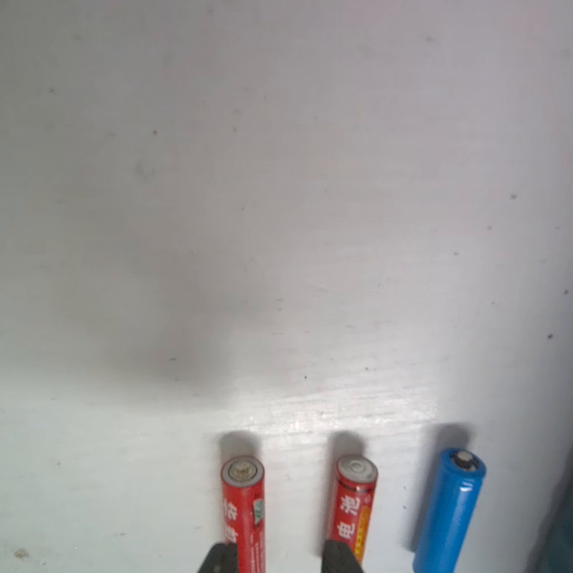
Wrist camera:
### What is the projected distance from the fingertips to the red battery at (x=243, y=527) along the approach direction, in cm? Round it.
It's 2 cm.

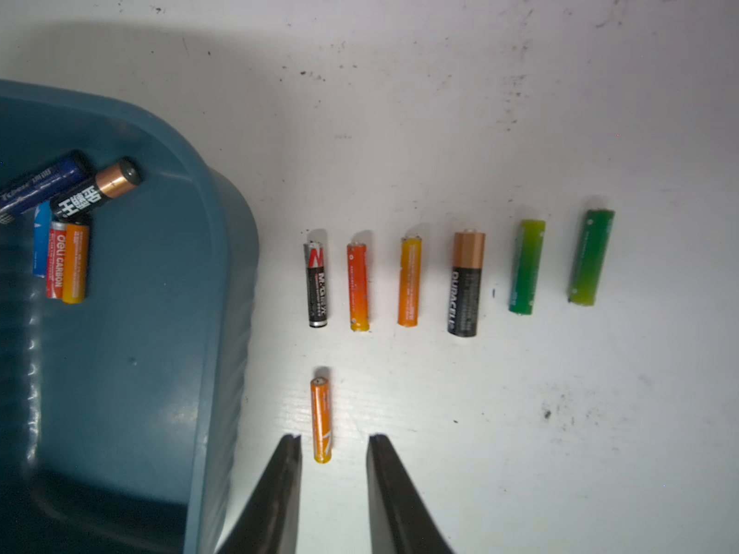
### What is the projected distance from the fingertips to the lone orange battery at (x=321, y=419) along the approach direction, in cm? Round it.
It's 6 cm.

